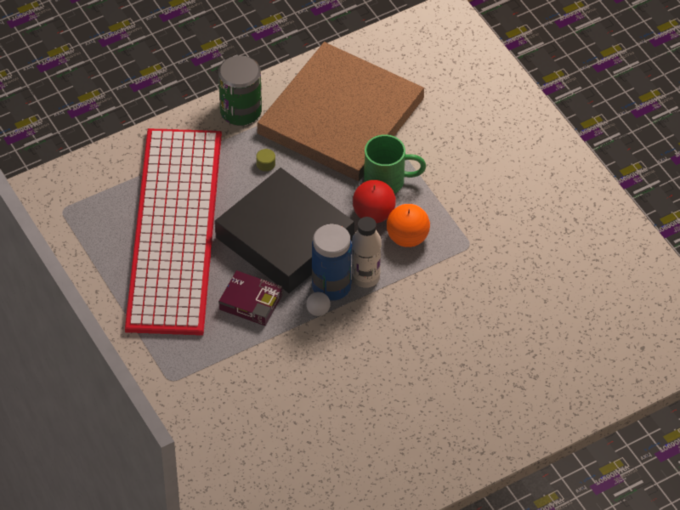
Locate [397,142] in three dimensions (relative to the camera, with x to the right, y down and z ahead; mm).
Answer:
(98, -193, 4368)

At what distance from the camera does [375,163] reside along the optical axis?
433.0 cm

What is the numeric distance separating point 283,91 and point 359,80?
0.138m

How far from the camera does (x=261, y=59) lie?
5829mm

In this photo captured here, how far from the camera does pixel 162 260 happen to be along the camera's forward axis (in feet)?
14.058

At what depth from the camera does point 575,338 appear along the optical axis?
4210 millimetres

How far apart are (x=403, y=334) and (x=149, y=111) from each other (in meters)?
1.671

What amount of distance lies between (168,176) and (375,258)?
423 millimetres

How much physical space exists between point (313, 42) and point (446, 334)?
1.777 metres

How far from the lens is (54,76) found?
5794 mm

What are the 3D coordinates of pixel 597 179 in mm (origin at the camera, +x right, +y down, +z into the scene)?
(446, -130, 4417)

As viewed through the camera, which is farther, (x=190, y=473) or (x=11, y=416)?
(x=11, y=416)

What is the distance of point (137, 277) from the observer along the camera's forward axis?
4262 mm

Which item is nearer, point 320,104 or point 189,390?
point 189,390

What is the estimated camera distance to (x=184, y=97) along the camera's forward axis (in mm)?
5757

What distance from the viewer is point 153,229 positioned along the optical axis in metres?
4.323

